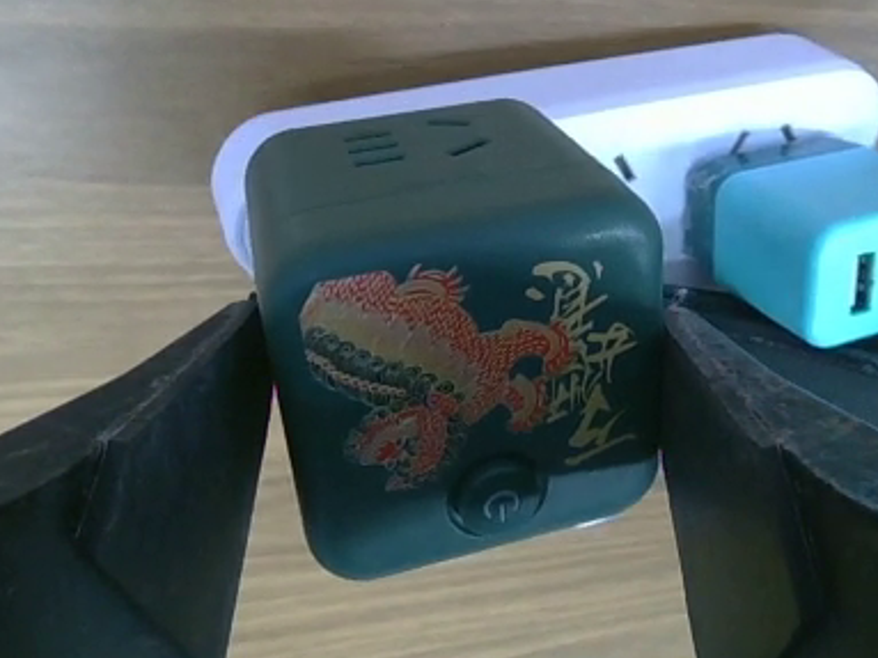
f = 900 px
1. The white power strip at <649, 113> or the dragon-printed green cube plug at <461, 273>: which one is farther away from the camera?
The white power strip is deeper.
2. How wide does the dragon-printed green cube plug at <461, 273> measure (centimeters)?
Just about 5.3 cm.
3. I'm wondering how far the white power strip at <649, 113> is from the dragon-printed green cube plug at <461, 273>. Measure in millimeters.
roughly 90 mm
